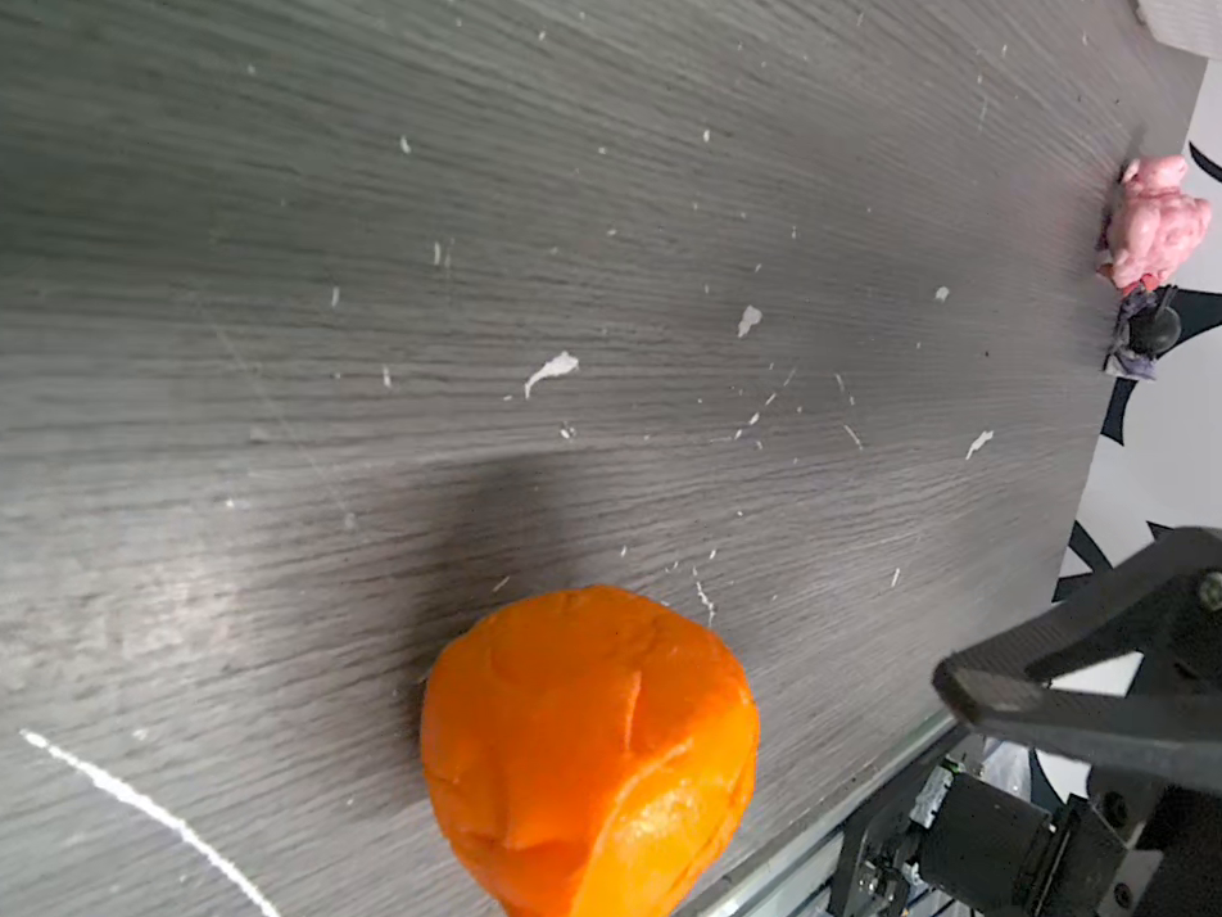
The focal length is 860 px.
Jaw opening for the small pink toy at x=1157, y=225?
roughly 5.0 cm

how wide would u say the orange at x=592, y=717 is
roughly 5.9 cm

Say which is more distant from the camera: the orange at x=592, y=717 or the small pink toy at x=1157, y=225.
the small pink toy

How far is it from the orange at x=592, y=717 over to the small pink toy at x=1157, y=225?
roughly 47.9 cm

